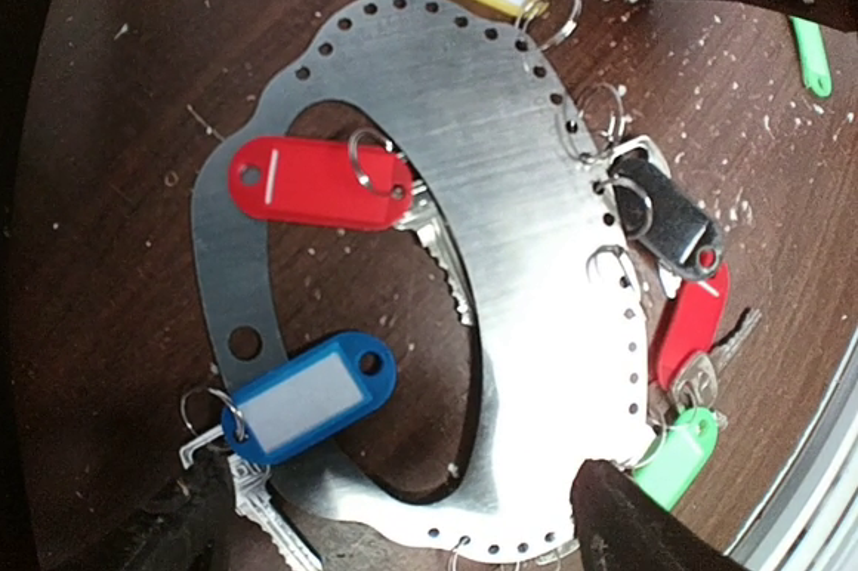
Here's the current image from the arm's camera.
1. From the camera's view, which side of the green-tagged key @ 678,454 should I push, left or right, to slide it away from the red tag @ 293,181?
left
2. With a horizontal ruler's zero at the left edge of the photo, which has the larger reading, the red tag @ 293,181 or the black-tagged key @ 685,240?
the black-tagged key
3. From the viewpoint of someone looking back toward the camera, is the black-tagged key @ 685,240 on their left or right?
left
